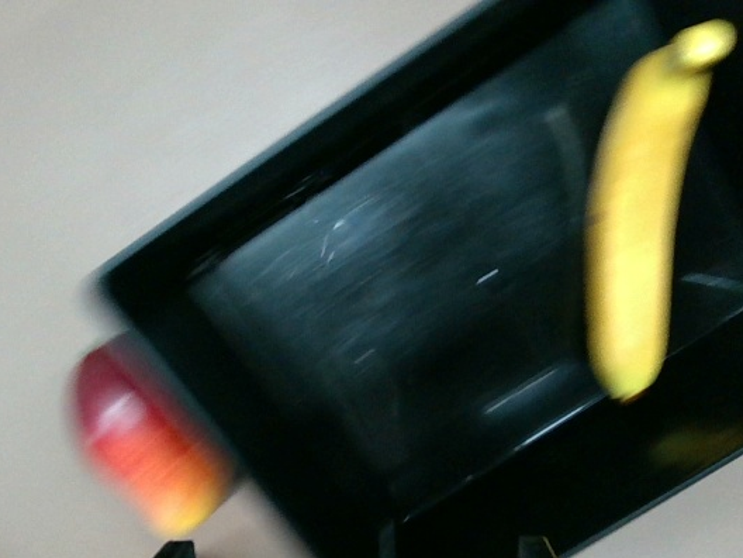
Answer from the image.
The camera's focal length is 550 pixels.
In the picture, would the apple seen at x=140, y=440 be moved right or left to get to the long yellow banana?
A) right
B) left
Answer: A
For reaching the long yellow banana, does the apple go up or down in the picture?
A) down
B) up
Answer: B
